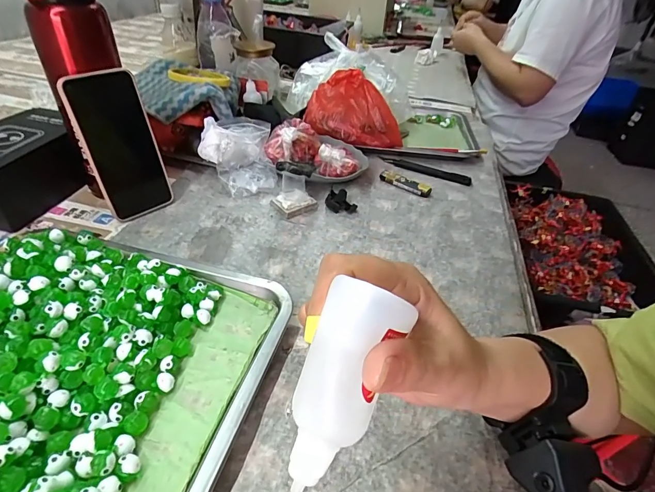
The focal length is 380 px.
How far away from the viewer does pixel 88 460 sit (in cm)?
24.9

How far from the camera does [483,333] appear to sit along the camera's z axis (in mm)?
368

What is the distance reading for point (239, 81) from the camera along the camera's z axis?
669mm

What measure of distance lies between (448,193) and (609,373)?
1.088 ft

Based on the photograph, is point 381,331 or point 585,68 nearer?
point 381,331

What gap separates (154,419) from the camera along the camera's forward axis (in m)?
0.286

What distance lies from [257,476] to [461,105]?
833 mm

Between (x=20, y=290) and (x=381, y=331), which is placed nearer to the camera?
(x=381, y=331)

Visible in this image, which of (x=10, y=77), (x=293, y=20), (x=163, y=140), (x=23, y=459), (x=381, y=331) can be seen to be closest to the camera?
(x=381, y=331)

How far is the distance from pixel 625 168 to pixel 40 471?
274.5 centimetres

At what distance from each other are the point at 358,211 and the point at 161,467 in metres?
0.356

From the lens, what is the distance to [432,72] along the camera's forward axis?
1054 mm

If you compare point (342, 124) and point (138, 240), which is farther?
point (342, 124)

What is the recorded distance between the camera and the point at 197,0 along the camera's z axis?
0.743 meters

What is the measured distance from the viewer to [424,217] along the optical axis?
0.510 m

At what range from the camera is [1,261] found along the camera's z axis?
345mm

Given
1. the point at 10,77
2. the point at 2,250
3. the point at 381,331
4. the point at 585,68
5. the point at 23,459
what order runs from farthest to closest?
the point at 585,68
the point at 10,77
the point at 2,250
the point at 23,459
the point at 381,331

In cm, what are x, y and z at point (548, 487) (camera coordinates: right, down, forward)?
(12.6, 13.7, 21.7)

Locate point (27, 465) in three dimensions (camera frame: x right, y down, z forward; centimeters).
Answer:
(-19.0, 13.9, 24.2)

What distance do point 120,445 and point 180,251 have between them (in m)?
0.219

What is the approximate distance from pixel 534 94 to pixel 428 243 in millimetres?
682

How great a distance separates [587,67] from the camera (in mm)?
917

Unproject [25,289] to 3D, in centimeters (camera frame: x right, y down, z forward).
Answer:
(-25.2, 3.6, 31.8)
